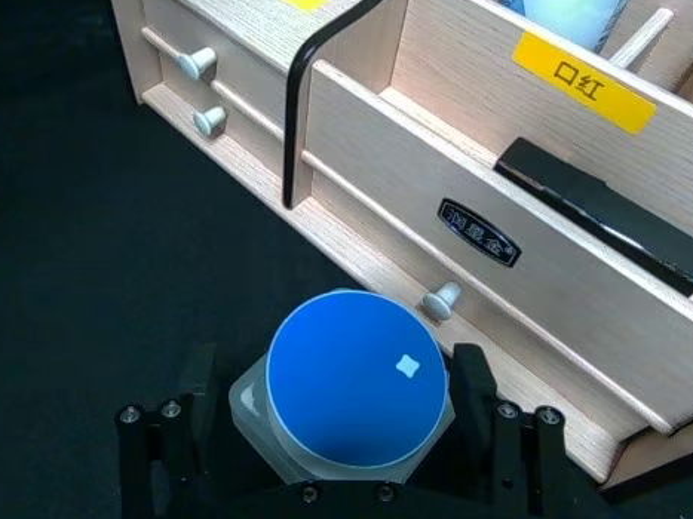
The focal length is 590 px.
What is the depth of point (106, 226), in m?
0.264
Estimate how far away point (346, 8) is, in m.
0.242
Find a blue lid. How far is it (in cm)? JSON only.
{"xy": [352, 390], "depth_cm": 17.0}
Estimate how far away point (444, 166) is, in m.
0.187
